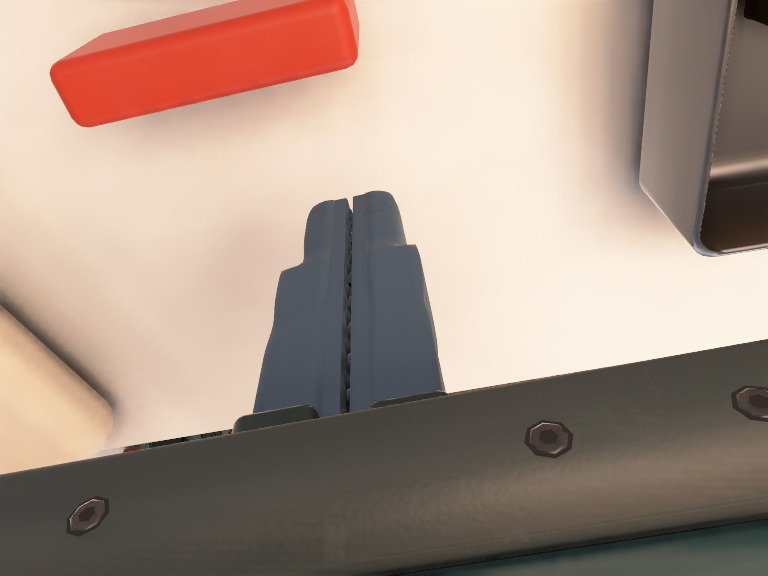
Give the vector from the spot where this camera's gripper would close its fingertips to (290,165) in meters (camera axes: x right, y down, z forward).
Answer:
(-0.029, -0.032, 0.071)

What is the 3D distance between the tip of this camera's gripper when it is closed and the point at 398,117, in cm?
7.8

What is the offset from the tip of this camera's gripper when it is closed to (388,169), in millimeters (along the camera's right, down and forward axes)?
(8, -31, 73)

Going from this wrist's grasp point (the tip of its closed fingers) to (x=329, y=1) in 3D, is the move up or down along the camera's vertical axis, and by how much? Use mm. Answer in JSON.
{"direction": "up", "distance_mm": 54}

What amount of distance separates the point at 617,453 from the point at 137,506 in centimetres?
5.1

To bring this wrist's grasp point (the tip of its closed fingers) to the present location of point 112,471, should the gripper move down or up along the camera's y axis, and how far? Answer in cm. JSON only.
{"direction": "down", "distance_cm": 3.7}

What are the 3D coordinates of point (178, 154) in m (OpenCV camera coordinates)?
(-0.078, -0.051, 0.219)

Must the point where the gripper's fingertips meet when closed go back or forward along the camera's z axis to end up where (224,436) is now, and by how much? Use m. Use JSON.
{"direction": "back", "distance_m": 0.083}

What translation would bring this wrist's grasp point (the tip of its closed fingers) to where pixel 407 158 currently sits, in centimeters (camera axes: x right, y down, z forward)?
(1.6, -3.4, 7.0)

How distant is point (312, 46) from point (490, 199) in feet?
0.36

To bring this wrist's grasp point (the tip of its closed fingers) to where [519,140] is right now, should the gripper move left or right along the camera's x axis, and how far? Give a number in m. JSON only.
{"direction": "right", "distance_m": 0.058}

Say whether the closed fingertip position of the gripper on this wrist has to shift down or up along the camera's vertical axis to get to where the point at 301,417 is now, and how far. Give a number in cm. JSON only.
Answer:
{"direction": "down", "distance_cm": 3.4}

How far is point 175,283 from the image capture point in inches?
10.00

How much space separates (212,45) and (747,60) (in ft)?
0.59

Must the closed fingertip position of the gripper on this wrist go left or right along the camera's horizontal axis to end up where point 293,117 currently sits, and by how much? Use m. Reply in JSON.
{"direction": "left", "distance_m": 0.027}

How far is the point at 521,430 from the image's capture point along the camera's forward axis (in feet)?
0.20

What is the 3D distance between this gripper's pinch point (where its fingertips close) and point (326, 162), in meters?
0.08

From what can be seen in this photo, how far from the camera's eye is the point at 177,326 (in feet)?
0.88

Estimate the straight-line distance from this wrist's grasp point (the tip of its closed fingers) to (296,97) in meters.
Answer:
0.08

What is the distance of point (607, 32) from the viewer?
0.20 meters
